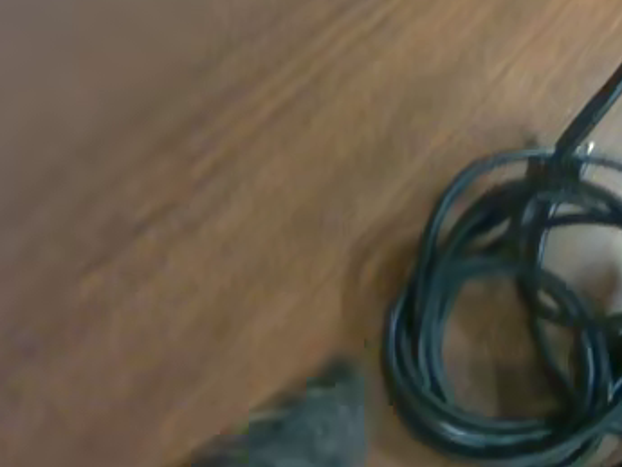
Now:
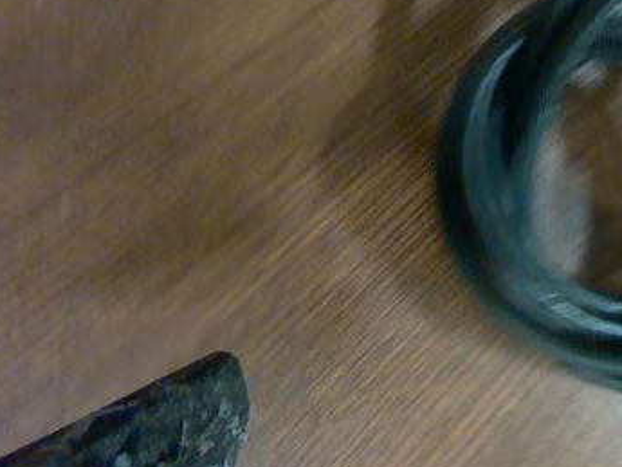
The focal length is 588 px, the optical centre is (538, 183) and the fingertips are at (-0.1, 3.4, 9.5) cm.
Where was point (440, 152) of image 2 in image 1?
[386, 358]
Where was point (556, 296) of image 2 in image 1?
[470, 429]
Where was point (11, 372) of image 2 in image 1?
out of view
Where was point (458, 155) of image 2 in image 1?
[391, 357]
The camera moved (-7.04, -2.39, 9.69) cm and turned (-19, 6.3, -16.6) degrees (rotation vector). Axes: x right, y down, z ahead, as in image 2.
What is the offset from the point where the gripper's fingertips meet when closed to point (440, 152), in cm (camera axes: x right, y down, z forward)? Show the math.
Same point in image 1: (386, 358)
Lens distortion: small
With the camera's turn undone = (386, 358) rotated by (19, -6.3, 16.6) degrees = (304, 103)
Parallax in x = 304 - 440 = -136 px
Pixels from centre = 304 - 538 = -234 px
Depth = (focal length × move right - pixels from centre × move ahead) / parallax = (588 × (-7.04) - (-234) × 9.69) / (-136) = (-4139.52 - (-2267.46)) / (-136) = -1872.06 / (-136) = 13.8 cm
Right of the camera = (x - centre x) × depth / focal length = (440 - 538) × 13.8 / 588 = -2.3 cm
Down from the camera = (y - centre y) × depth / focal length = (152 - 183) × 13.8 / 588 = -0.7 cm
Offset = (right, down, depth) - fingertips = (-2.3, -0.7, 13.8) - (-0.1, 3.4, 9.5) = (-2.2, -4.1, 4.3) cm
If I closed now, would that point be between the fingertips? no
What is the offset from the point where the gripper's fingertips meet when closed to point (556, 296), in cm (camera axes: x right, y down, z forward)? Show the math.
Same point in image 1: (470, 429)
Lens distortion: small
With the camera's turn undone = (470, 429) rotated by (19, -6.3, 16.6) degrees = (373, 190)
Parallax in x = 373 - 556 = -183 px
Pixels from centre = 373 - 538 = -165 px
Depth = (focal length × move right - pixels from centre × move ahead) / parallax = (588 × (-7.04) - (-165) × 9.69) / (-183) = (-4139.52 - (-1598.85)) / (-183) = -2540.67 / (-183) = 13.9 cm
Right of the camera = (x - centre x) × depth / focal length = (556 - 538) × 13.9 / 588 = 0.4 cm
Down from the camera = (y - centre y) × depth / focal length = (296 - 183) × 13.9 / 588 = 2.7 cm
Offset = (right, down, depth) - fingertips = (0.4, 2.7, 13.9) - (-0.1, 3.4, 9.5) = (0.5, -0.7, 4.4) cm
If I closed now, would that point be between the fingertips? no
